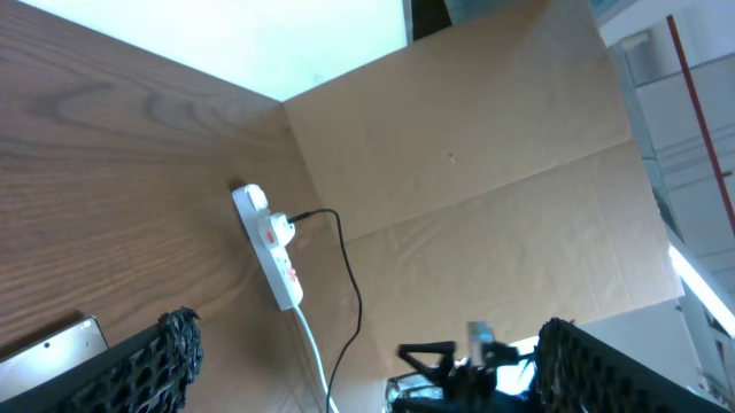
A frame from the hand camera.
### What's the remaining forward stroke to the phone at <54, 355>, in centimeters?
Looks like 11.1 cm.

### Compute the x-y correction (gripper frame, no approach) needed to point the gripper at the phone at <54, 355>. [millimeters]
Shift 216 mm left and 131 mm down.

